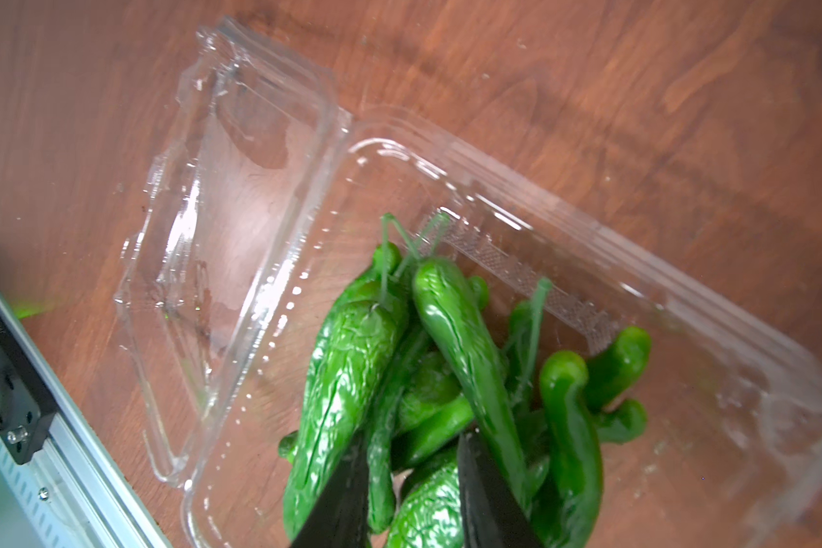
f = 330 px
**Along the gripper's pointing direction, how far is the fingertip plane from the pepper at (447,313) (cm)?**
That'd be 2.2 centimeters.

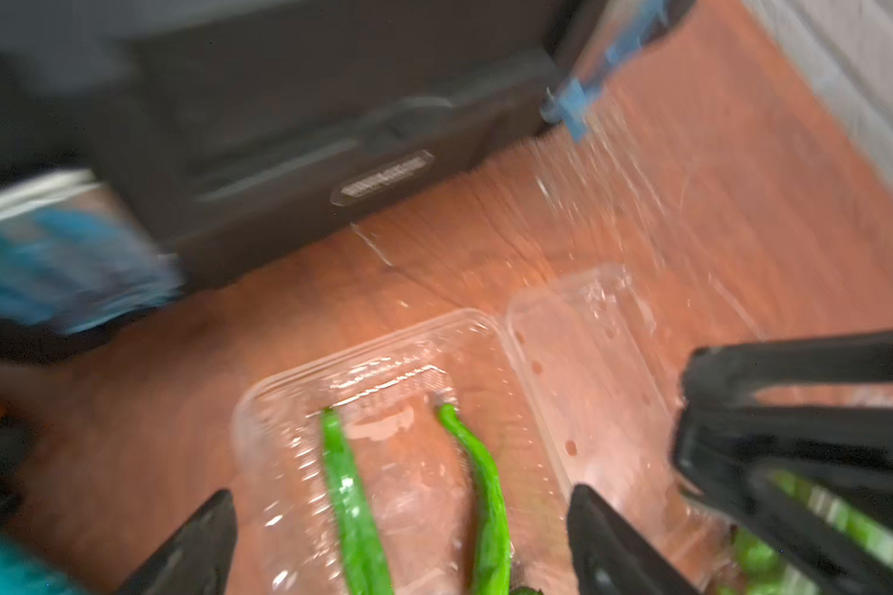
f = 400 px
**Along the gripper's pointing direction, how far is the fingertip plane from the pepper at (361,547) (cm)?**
That'd be 6.0 centimeters.

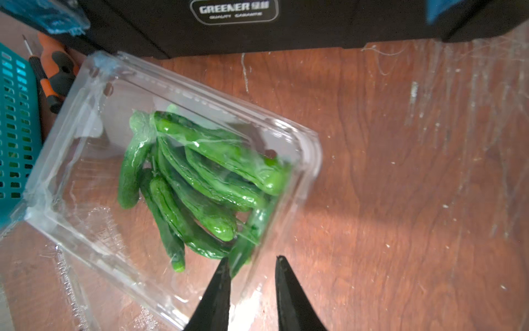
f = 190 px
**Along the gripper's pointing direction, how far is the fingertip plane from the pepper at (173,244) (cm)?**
That'd be 4.1 centimeters.

